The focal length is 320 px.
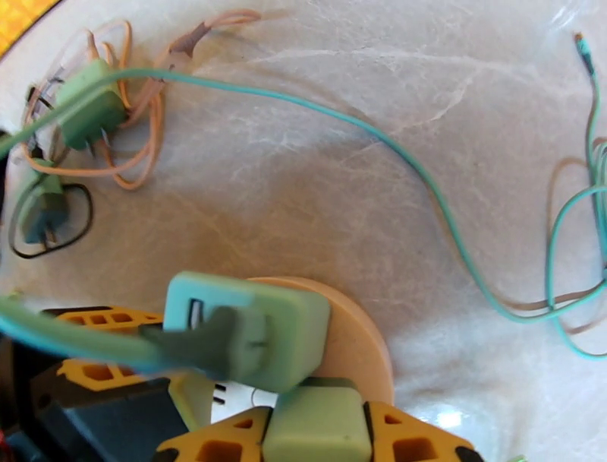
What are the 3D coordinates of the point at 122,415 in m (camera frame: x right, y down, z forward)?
(-0.054, 0.047, 0.067)

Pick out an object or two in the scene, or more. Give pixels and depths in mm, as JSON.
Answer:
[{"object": "round beige socket", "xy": [363, 341], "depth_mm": 119}, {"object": "mint-green adapter plug", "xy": [258, 326], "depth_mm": 71}, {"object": "paler green plug", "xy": [316, 428], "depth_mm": 65}]

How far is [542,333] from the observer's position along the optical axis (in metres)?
0.137

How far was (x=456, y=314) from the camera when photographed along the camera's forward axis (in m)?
0.142

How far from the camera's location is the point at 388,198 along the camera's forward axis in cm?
14.6

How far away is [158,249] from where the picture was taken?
15.8 centimetres

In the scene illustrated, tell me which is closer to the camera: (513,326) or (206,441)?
(206,441)

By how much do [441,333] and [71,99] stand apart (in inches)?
9.63

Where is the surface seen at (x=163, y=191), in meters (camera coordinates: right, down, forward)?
(-0.081, -0.031, 0.158)

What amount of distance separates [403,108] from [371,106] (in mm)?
16

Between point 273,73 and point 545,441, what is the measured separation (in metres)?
0.284

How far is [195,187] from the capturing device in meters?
0.156

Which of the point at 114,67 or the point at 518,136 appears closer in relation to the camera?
the point at 518,136

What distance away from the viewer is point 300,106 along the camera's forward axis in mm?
151

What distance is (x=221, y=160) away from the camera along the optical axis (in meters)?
0.155

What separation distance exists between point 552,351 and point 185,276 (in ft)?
0.618

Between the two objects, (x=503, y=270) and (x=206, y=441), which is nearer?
(x=206, y=441)

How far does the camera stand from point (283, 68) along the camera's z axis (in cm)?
15.2
